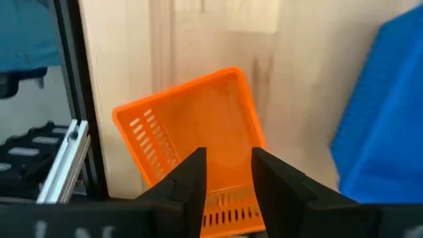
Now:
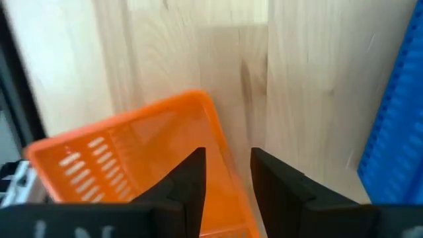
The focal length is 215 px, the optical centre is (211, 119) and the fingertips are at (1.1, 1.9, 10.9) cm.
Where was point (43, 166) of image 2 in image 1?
[121, 125]
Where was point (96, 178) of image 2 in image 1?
[149, 138]
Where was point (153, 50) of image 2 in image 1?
[189, 44]
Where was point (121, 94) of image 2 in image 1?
[160, 77]
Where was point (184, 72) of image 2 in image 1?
[210, 61]
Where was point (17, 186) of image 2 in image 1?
[69, 140]
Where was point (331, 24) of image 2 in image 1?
[320, 38]
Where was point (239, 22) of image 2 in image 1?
[255, 30]
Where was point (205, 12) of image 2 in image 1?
[232, 19]
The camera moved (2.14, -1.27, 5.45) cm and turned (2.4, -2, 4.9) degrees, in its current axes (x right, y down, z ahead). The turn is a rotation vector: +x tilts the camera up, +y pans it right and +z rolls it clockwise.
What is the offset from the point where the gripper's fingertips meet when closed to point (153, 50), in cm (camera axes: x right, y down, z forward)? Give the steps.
Same point in image 1: (189, 44)
Lens distortion: small
With the camera's turn undone = (189, 44) rotated by (-2.4, 2, -4.9) degrees = (191, 56)
Parallax in x = 191 - 153 = 38 px
Pixels from centre = 191 - 211 = -20 px
Depth = (focal length * move right - pixels from centre * move ahead) / parallax = (215 * 2.14 - (-20) * 5.45) / 38 = (460.1 - (-109)) / 38 = 569.1 / 38 = 15.0 cm
Right of the camera = (x - centre x) * depth / focal length = (153 - 211) * 15.0 / 215 = -4.0 cm
Down from the camera = (y - centre y) * depth / focal length = (50 - 119) * 15.0 / 215 = -4.8 cm
Offset = (right, down, depth) - fingertips = (-4.0, -4.8, 15.0) - (1.1, 1.9, 10.9) = (-5.1, -6.7, 4.1) cm
Would the fingertips close on that exact spot? no
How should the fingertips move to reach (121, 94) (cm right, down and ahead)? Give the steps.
Same point in image 1: (160, 77)
Lens distortion: small
With the camera's turn undone = (160, 77) rotated by (-2.4, 2, -4.9) degrees = (165, 91)
Parallax in x = 165 - 121 = 44 px
Pixels from centre = 165 - 211 = -46 px
Depth = (focal length * move right - pixels from centre * move ahead) / parallax = (215 * 2.14 - (-46) * 5.45) / 44 = (460.1 - (-250.7)) / 44 = 710.8 / 44 = 16.2 cm
Right of the camera = (x - centre x) * depth / focal length = (121 - 211) * 16.2 / 215 = -6.8 cm
Down from the camera = (y - centre y) * depth / focal length = (94 - 119) * 16.2 / 215 = -1.9 cm
Offset = (right, down, depth) - fingertips = (-6.8, -1.9, 16.2) - (1.1, 1.9, 10.9) = (-7.9, -3.8, 5.3) cm
Would the fingertips close on that exact spot? no
